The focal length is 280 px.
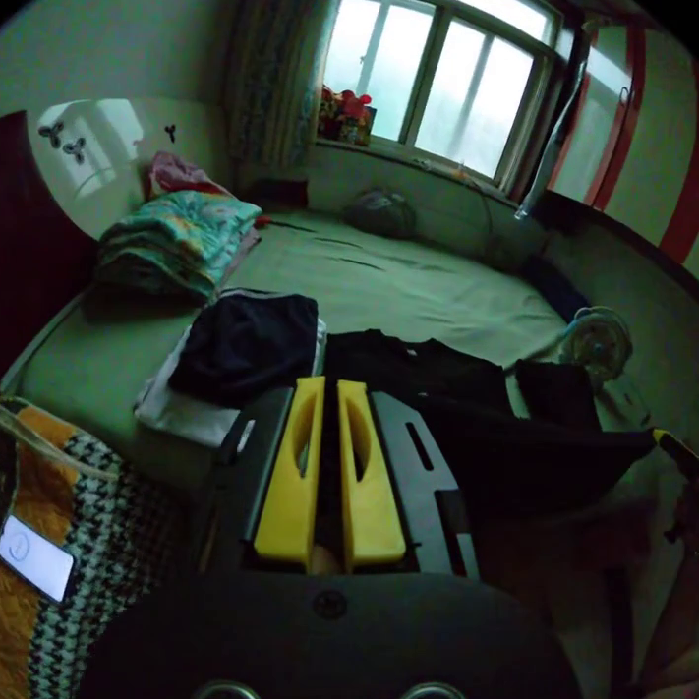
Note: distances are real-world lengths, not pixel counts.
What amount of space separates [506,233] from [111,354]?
2.94 m

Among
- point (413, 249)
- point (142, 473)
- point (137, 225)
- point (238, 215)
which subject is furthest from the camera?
point (413, 249)

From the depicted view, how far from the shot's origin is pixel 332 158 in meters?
2.01

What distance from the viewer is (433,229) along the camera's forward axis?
2.28m

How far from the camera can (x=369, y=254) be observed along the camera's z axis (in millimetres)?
1647

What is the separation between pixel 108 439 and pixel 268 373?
0.45 metres

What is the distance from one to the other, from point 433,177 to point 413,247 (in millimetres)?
719

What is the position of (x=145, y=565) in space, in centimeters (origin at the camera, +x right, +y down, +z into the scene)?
(-54.6, 54.6, 44.7)

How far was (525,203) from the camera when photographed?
6.118ft

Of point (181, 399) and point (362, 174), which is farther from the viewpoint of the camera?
point (362, 174)

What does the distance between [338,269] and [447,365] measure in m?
0.73

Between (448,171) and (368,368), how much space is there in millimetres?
2219

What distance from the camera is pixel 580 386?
0.89 m

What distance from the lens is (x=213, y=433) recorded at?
54.6 cm

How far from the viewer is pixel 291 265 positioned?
130.0 cm

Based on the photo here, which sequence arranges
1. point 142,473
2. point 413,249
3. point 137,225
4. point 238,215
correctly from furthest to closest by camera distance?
point 413,249 → point 238,215 → point 137,225 → point 142,473

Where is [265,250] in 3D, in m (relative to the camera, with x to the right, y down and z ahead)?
(-0.436, -0.541, 1.405)

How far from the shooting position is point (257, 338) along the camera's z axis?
70.9cm

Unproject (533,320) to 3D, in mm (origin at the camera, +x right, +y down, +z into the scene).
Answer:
(1187, -225, 1582)

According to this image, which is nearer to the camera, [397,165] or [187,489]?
[187,489]

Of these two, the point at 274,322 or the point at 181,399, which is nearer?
the point at 181,399

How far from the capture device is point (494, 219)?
222.8 cm

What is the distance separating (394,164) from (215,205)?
1.58 m
